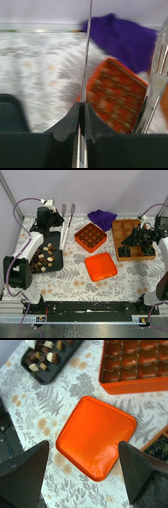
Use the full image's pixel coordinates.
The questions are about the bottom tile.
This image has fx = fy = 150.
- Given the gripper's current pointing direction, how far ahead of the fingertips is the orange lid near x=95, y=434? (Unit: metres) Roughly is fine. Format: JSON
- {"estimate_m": 0.16}
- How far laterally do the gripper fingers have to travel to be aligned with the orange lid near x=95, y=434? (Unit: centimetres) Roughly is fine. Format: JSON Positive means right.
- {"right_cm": 3}
